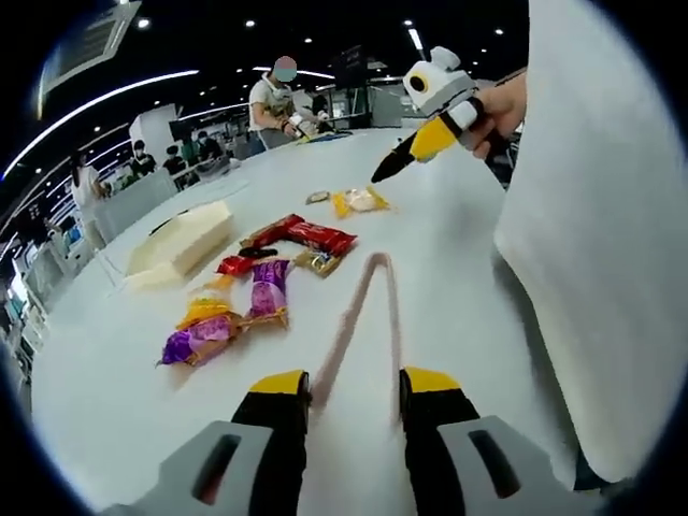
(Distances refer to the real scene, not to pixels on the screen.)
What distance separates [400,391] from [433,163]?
544mm

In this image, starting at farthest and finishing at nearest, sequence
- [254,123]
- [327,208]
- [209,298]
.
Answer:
[254,123] → [327,208] → [209,298]

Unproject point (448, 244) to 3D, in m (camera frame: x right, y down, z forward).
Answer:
(0.106, -0.022, 0.222)

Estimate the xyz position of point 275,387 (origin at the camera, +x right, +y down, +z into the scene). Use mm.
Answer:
(-33, 55, 88)

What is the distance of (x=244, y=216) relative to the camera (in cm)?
36.2

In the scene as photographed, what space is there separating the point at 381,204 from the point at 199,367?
0.942 ft

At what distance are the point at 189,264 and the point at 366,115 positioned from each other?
7.116 feet

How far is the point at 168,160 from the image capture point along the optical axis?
2634 mm

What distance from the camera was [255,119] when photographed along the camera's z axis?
47.41 inches

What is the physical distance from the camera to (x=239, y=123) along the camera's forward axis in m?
4.38

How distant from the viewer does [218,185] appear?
663 millimetres

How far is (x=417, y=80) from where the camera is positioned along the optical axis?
19.8 centimetres

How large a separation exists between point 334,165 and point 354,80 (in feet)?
5.27

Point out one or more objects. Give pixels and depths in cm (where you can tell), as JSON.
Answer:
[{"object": "white sleeve", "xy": [592, 216]}, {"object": "yellow bag", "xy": [360, 199], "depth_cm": 30.0}, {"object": "table", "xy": [441, 215], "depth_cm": 27.6}, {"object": "cream hexagonal container", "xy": [177, 242], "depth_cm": 31.3}]

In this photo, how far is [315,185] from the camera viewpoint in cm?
43.6

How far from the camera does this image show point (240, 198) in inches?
18.17

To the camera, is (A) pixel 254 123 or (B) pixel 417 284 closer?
(B) pixel 417 284

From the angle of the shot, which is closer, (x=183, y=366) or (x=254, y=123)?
(x=183, y=366)
